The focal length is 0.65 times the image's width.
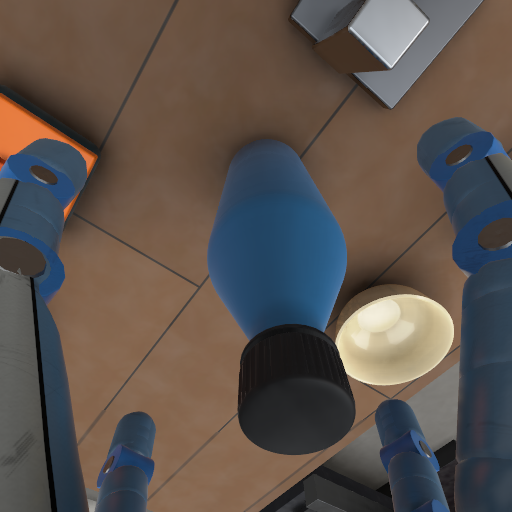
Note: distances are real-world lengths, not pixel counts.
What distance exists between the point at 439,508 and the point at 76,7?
0.34 metres

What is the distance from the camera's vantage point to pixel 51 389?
50mm

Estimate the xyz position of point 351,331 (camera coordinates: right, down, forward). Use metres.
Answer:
(0.101, 0.080, 0.362)

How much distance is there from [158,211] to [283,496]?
5.647 feet

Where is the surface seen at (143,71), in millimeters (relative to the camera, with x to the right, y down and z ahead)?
(-86, -141, 261)

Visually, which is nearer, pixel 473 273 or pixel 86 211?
pixel 473 273

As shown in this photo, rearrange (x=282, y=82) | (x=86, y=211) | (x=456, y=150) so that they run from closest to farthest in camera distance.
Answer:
1. (x=456, y=150)
2. (x=282, y=82)
3. (x=86, y=211)

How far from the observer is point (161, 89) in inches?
10.52

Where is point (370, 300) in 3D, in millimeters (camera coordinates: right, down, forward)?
(101, 39, 303)

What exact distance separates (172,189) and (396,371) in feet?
0.94

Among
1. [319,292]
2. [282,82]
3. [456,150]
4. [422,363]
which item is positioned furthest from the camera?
[422,363]

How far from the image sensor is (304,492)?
4.658 feet

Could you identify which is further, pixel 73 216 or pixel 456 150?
pixel 73 216

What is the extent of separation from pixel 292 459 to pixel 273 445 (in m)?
0.46

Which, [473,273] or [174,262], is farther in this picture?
[174,262]

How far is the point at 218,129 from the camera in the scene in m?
0.28

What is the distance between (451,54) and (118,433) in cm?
32.8

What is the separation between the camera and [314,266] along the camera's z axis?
123 mm

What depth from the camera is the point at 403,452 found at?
134 mm

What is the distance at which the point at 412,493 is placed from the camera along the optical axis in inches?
4.58

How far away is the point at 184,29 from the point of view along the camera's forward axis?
0.25 metres

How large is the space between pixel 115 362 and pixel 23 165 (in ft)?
1.19

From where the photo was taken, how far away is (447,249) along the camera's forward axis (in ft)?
1.09
